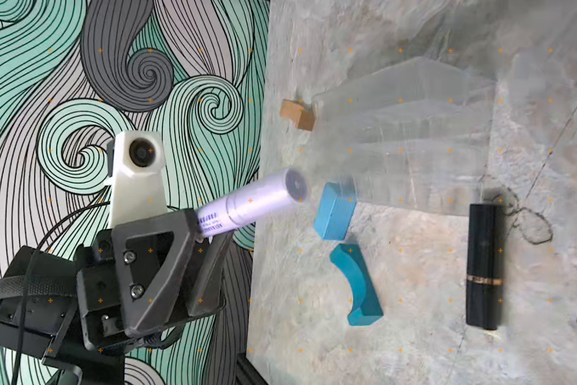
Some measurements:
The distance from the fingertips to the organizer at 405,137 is twenty-eight centimetres.
